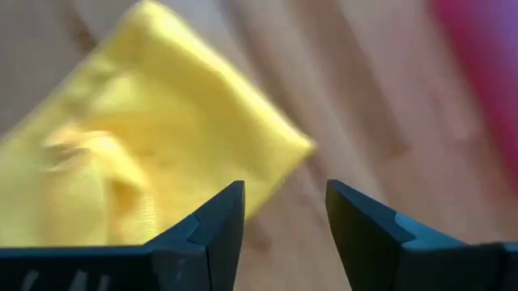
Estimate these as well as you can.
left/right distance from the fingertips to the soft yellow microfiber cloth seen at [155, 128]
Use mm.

left: 85 mm

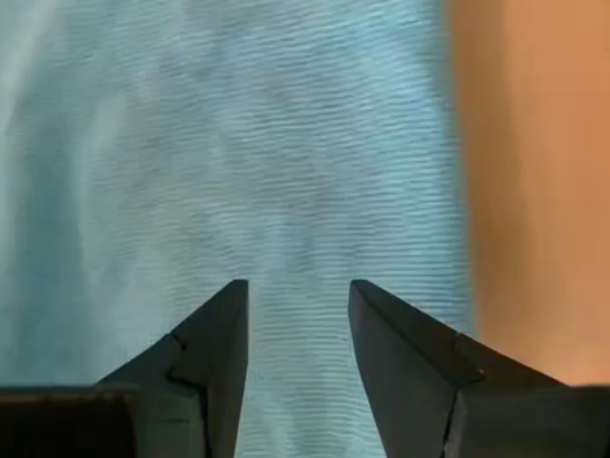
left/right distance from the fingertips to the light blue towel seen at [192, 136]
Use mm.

left: 35 mm

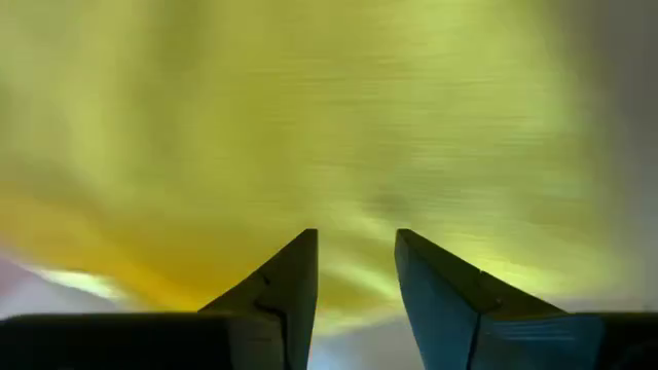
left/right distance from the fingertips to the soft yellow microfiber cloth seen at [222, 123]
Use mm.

left: 47 mm

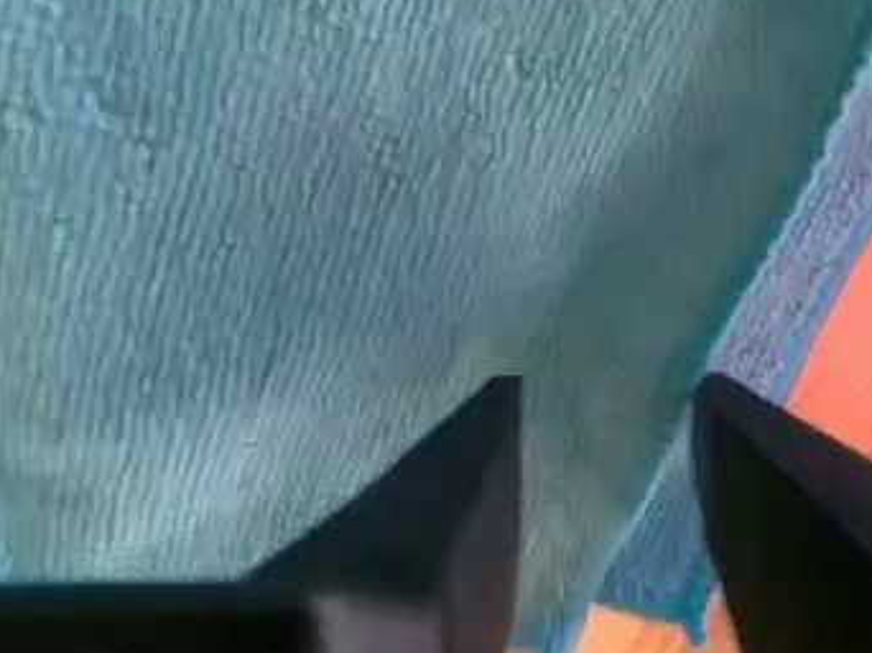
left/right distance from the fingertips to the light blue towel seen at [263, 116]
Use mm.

left: 42 mm

